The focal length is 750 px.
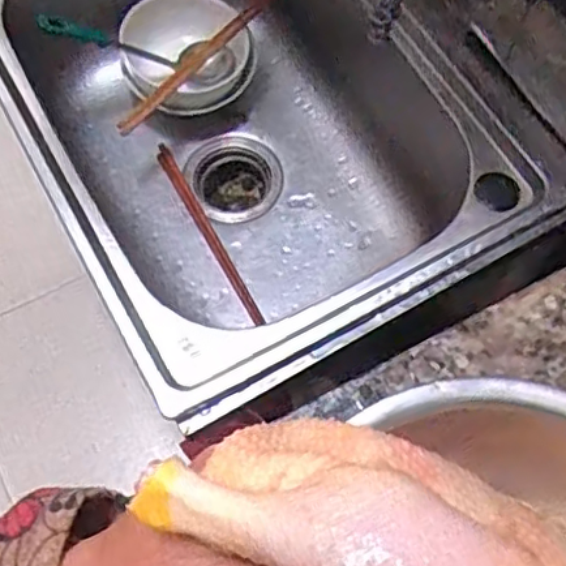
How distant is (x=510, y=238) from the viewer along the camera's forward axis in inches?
23.60

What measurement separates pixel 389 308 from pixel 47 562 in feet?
1.206

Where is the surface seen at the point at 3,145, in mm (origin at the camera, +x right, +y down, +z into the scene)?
(-569, -279, 1511)

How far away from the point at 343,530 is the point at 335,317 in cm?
38.2

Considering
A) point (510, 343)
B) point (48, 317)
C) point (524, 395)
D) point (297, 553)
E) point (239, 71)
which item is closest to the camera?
point (297, 553)

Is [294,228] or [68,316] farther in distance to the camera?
[68,316]

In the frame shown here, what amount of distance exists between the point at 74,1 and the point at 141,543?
660 millimetres

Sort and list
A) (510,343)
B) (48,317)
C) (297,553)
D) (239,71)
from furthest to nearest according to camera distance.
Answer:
(48,317), (239,71), (510,343), (297,553)

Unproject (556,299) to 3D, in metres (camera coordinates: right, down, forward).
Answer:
(0.206, 0.013, 0.568)

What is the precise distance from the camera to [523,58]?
57.8cm

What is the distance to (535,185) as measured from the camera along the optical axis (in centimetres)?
61.9

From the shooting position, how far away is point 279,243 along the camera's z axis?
0.792 m

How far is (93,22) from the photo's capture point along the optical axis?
783mm

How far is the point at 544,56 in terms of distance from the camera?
574 mm

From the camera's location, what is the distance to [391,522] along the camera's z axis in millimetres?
191

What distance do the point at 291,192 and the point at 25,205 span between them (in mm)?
823

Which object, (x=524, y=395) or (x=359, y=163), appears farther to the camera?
(x=359, y=163)

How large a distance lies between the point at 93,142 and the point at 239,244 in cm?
20.4

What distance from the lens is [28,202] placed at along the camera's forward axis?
146.2 cm

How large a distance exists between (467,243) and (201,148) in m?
0.360

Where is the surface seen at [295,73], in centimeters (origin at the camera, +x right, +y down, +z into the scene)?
(1.4, -23.9, 85.8)

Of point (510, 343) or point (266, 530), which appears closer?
point (266, 530)

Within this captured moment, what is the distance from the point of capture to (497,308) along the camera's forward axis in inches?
22.30
